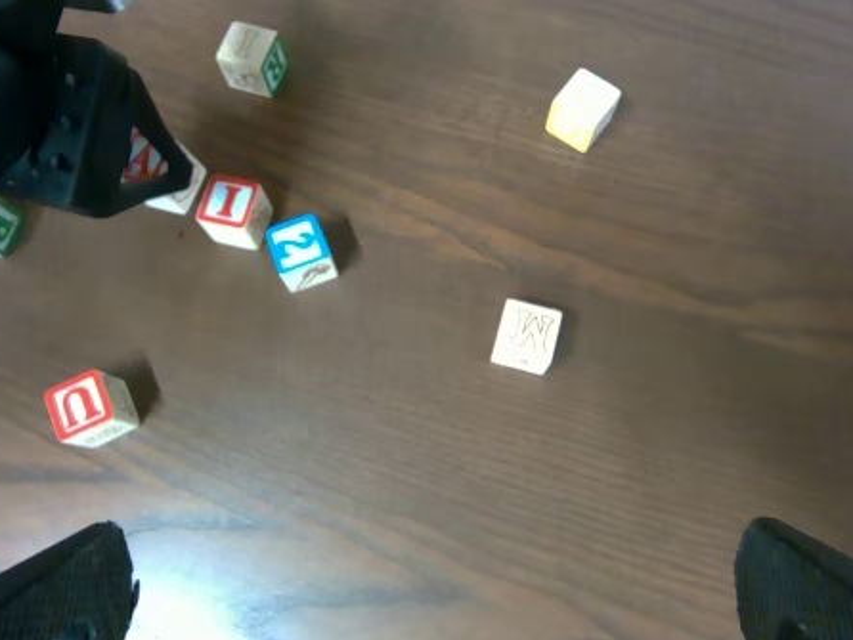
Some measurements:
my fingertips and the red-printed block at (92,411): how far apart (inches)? 11.1 inches
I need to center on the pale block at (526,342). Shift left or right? right
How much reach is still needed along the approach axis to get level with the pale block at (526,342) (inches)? 8.8 inches
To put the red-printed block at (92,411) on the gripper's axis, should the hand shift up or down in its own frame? down
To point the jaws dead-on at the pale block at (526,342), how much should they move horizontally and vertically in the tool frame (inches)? 2.0 inches to the right, 2.5 inches down
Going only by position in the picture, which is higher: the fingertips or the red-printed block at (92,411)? the red-printed block at (92,411)
